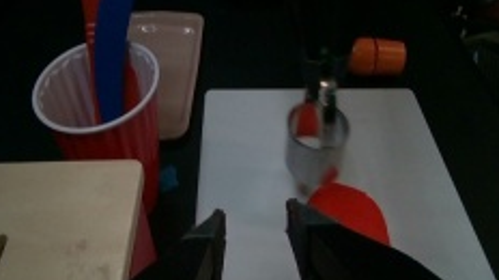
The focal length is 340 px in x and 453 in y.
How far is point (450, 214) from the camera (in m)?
0.324
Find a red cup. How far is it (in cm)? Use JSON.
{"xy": [61, 98], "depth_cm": 28.2}
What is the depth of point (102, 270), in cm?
17.7
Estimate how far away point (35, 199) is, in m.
0.202
